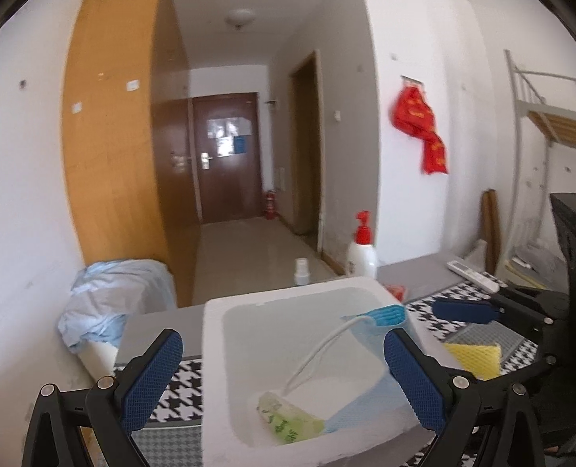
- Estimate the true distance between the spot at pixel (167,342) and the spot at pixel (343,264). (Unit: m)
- 2.0 m
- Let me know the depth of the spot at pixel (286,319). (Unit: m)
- 0.2 m
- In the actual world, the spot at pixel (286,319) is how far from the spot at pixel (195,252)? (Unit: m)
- 2.5 m
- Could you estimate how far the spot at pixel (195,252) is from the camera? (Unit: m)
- 2.5 m
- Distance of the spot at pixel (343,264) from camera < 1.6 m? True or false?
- false
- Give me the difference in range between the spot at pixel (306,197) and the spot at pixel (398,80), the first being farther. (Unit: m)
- 1.7 m
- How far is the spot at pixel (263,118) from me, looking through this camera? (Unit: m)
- 3.5 m
